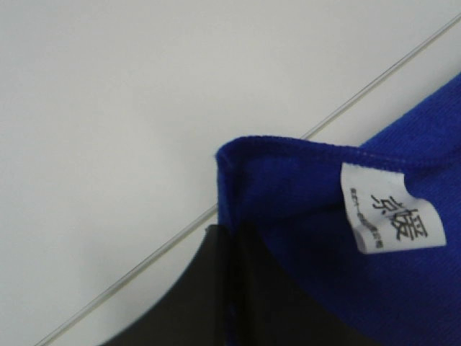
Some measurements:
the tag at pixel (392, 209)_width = 35 mm.
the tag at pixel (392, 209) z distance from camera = 156 mm.
